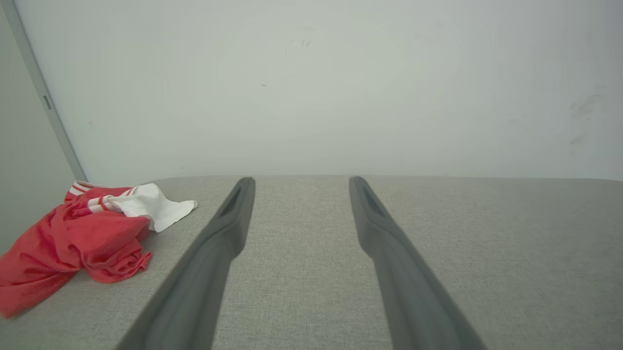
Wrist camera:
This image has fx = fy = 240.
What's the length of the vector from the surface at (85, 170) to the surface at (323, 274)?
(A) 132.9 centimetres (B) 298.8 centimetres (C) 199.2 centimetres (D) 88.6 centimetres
D
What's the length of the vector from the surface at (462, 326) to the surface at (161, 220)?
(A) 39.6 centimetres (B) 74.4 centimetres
A
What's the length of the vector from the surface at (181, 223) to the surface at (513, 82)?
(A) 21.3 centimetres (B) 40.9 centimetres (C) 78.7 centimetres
C
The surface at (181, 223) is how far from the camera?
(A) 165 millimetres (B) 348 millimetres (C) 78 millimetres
B
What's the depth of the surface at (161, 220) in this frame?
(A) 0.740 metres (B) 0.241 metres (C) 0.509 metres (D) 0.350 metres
D
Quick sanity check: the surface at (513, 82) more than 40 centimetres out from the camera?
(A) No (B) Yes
B
